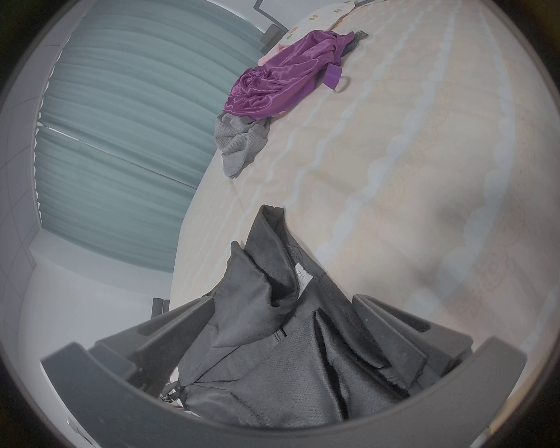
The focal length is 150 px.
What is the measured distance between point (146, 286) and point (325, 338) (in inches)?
111.05

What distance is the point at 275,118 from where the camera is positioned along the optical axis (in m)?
0.305

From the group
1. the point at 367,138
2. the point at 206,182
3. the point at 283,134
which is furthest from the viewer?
the point at 206,182

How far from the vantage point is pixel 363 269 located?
9.3 centimetres

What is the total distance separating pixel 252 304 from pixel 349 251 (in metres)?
0.113

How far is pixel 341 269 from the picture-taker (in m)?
0.106

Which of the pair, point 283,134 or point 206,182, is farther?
point 206,182

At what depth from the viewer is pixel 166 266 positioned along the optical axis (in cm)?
211.9

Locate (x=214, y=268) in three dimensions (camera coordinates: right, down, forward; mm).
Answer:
(-135, 92, 292)

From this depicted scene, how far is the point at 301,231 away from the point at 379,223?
0.245 feet

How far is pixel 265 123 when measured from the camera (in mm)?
327

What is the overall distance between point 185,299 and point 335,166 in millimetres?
556

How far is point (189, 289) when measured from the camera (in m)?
0.409

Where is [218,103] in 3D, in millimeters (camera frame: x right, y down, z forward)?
(-564, -1118, 1112)

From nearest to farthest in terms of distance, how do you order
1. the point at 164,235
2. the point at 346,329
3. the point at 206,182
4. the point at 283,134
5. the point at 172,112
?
the point at 346,329, the point at 283,134, the point at 206,182, the point at 172,112, the point at 164,235

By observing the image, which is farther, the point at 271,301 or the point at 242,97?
the point at 242,97

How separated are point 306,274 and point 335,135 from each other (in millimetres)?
149

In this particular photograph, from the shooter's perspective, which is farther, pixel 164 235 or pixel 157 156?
pixel 164 235

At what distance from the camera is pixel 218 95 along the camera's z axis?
1069 mm

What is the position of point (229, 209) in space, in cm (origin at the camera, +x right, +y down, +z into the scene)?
(-11.1, -3.1, 32.3)

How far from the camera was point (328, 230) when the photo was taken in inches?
4.93

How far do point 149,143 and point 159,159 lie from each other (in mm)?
204

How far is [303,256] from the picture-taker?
0.132 m
